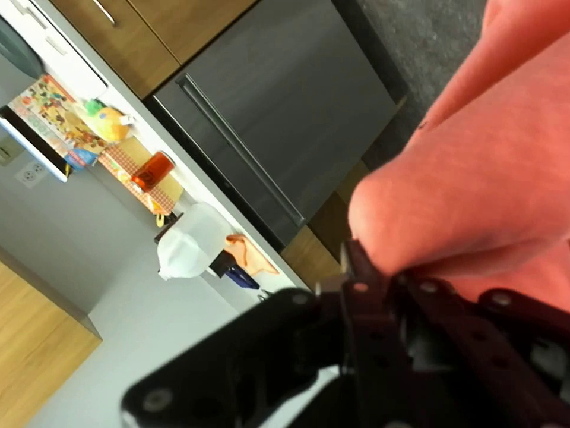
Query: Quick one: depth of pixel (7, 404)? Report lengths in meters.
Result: It's roughly 1.29 m from the lens.
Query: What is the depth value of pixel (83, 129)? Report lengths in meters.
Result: It's 1.57 m away.
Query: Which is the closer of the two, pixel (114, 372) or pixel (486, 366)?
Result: Pixel (486, 366), I think.
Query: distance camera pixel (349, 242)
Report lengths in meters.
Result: It's about 0.16 m away.
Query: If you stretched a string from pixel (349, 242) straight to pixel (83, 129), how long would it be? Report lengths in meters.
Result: Roughly 1.62 m in a straight line.
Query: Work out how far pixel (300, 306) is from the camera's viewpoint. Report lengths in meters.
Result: I'd estimate 0.12 m.
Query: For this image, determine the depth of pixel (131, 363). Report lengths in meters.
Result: Its depth is about 1.87 m.
